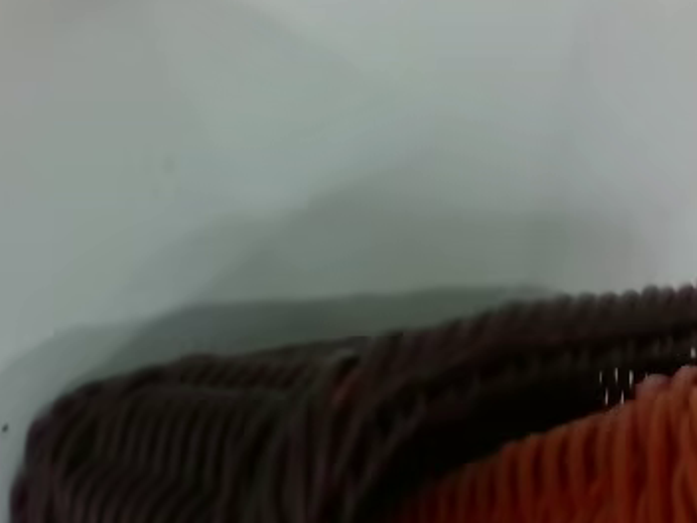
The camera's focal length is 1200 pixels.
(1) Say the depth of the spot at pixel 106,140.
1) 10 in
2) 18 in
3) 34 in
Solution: 1) 10 in
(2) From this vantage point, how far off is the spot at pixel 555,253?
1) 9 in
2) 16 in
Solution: 2) 16 in
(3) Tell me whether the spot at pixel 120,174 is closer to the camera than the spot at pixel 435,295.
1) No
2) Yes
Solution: 2) Yes
